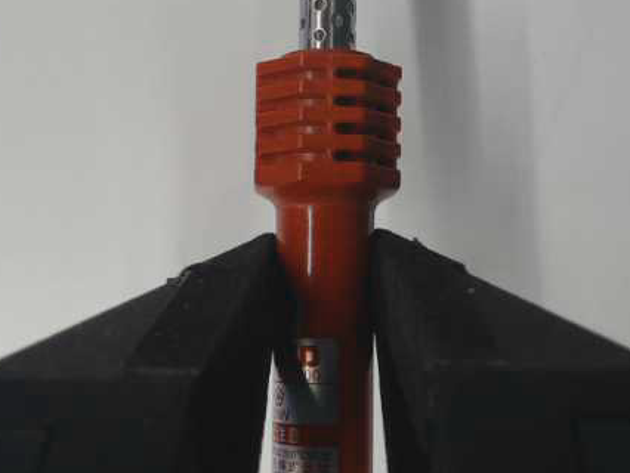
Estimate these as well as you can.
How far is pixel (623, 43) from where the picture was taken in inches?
8.3
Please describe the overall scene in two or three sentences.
Two black gripper jaws hold an upright tool with an orange-red handle, which appears to be a soldering iron. The handle has a ridged collar near its top, above which a perforated metal tube extends out of the frame. The background is a plain, pale grey surface with soft shadows.
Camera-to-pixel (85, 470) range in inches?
2.8
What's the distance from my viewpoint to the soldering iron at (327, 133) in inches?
5.9
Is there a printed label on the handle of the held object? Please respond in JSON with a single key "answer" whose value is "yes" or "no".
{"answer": "yes"}
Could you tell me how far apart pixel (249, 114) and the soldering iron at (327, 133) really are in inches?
2.3
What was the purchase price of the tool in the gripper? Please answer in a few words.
The photo cannot tell.
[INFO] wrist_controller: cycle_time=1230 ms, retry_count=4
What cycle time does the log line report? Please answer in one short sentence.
The reported cycle time is 1230 ms.
